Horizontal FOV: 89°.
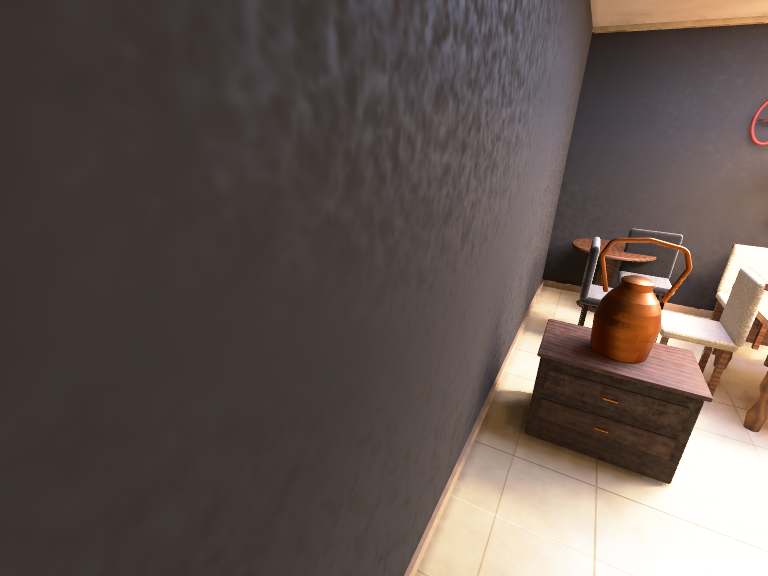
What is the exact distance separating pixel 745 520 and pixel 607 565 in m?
0.944

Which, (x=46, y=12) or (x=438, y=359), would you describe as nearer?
(x=46, y=12)

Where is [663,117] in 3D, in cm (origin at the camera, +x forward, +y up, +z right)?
(438.6, 190.2, 311.7)

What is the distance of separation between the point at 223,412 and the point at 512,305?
2.900 meters

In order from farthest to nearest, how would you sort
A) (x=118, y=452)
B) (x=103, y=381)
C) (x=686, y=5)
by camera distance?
1. (x=686, y=5)
2. (x=118, y=452)
3. (x=103, y=381)

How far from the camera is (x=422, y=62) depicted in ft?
2.802

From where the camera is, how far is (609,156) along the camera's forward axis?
472.9cm

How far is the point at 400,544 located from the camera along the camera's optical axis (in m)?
1.557

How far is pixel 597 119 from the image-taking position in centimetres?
467.4

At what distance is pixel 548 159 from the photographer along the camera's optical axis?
10.709 ft

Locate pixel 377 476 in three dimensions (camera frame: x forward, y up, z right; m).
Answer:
(1.151, -0.552, -0.019)

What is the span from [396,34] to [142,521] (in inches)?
33.58

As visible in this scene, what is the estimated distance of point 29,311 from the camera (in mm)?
321

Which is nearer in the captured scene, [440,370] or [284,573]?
[284,573]

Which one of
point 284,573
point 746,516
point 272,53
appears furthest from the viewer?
point 746,516

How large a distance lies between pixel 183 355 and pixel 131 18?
337 millimetres

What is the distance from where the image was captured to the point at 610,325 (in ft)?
7.679

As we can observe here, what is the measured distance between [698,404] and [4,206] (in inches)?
110.46

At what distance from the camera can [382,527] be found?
1.298m

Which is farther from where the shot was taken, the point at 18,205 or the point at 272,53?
the point at 272,53

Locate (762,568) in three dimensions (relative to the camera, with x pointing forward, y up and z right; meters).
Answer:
(1.902, -1.357, 1.831)

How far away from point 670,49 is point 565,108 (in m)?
1.749

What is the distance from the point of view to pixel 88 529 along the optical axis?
40.4 centimetres
